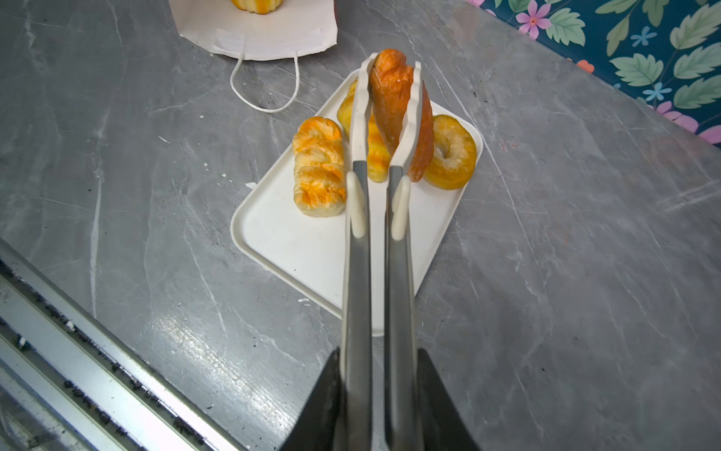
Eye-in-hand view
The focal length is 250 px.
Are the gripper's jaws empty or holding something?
Holding a bread-like item
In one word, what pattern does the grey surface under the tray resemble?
Marble
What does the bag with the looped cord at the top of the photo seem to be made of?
Paper or thin card
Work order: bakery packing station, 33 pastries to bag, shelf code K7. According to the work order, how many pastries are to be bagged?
33 pastries
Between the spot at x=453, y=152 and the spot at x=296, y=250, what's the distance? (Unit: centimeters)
23 cm
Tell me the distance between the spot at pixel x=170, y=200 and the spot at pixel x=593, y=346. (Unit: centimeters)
53 cm
